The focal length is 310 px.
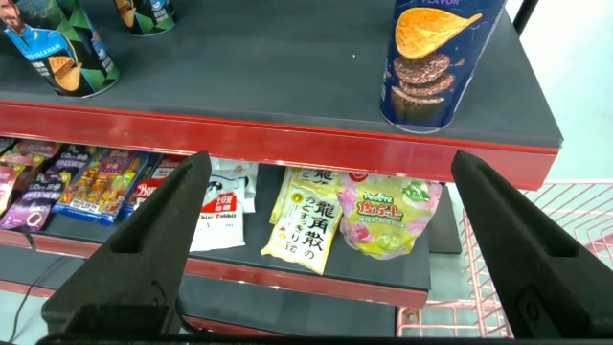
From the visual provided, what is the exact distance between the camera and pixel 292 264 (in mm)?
602

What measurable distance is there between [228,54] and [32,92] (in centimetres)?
19.4

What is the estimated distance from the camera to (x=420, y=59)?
0.211 metres

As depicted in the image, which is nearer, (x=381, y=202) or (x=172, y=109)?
(x=172, y=109)

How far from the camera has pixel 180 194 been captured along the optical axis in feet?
0.327

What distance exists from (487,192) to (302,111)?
0.195 metres

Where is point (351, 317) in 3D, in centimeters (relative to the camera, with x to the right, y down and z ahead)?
(10.3, 32.3, 69.4)

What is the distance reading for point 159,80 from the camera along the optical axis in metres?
0.319

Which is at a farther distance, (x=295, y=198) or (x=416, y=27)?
(x=295, y=198)

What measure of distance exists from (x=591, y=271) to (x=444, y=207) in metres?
1.098

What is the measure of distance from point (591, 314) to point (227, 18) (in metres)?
0.444

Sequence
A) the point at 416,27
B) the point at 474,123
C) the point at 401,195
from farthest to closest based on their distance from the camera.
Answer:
the point at 401,195
the point at 474,123
the point at 416,27

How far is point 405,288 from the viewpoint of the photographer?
22.91 inches

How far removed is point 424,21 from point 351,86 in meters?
0.110

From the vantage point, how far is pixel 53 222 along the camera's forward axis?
2.300 ft

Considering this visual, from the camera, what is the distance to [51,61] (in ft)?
0.903

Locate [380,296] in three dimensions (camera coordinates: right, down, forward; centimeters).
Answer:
(14.5, 24.1, 60.6)

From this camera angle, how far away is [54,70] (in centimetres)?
28.1

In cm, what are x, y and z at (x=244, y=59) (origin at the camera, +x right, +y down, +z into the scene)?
(-6.6, -12.2, 34.0)

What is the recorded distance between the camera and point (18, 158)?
0.782 m

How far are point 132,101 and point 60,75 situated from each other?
0.216 feet

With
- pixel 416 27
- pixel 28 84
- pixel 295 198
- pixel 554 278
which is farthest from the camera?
pixel 295 198

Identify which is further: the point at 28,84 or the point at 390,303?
the point at 390,303
